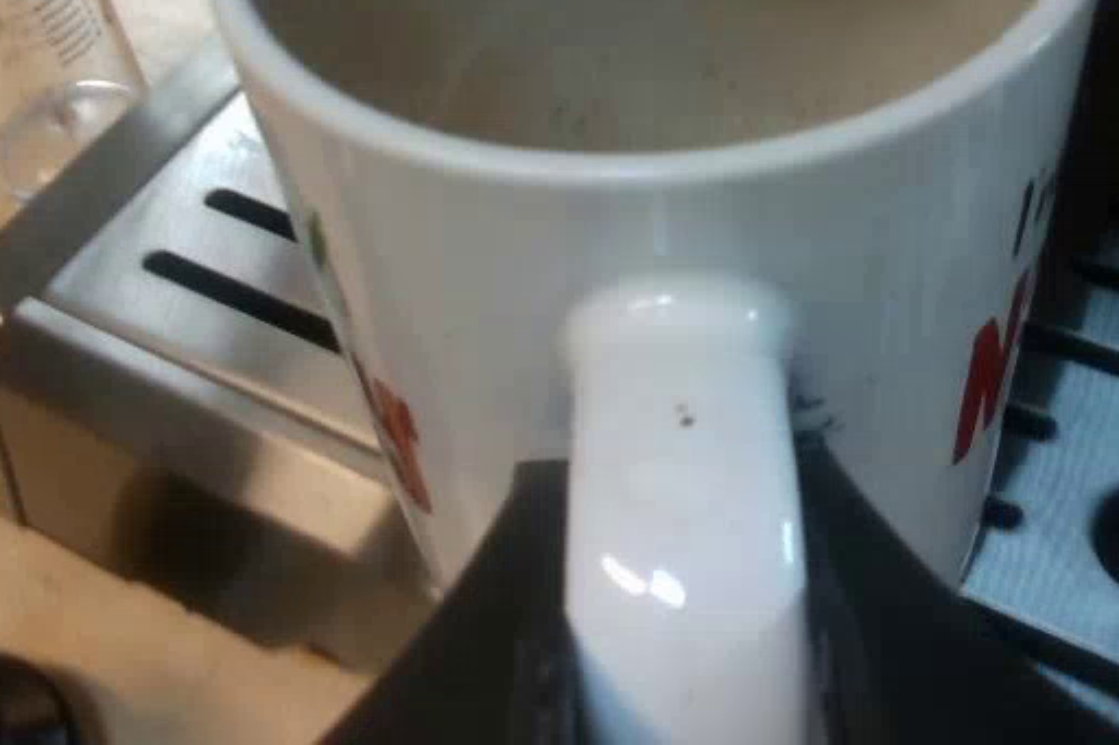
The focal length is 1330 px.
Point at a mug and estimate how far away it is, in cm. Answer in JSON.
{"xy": [654, 25], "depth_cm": 17.2}
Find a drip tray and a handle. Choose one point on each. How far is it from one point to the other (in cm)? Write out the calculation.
Drip tray: pixel (195, 243), depth ≈ 22.7 cm
Handle: pixel (680, 483), depth ≈ 9.1 cm
Difference in the image plane ≈ 8.3 cm
Depth difference = 22.7 − 9.1 = 13.6 cm
Distance = √(difference in the image plane² + depth difference²) = √(8.3² + 13.6²) = 15.9 cm
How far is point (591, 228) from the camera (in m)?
0.102
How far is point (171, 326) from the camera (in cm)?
21.5
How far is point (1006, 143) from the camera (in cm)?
11.0
